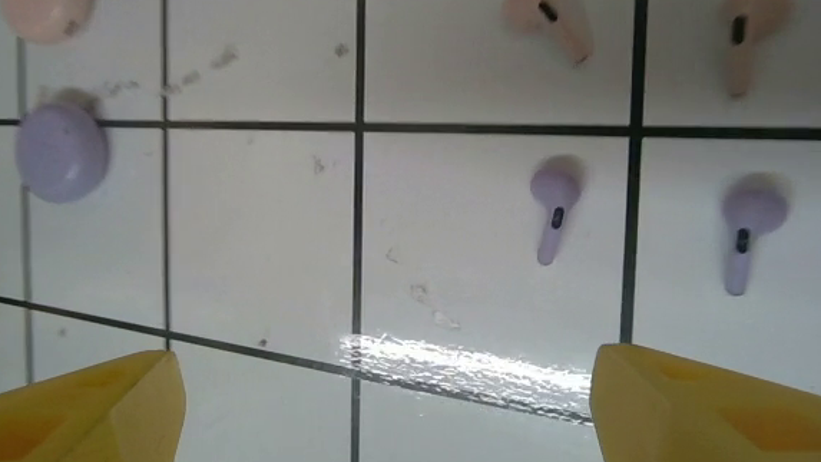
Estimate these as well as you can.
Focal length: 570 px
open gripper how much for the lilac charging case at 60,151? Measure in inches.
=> 1.8 inches.
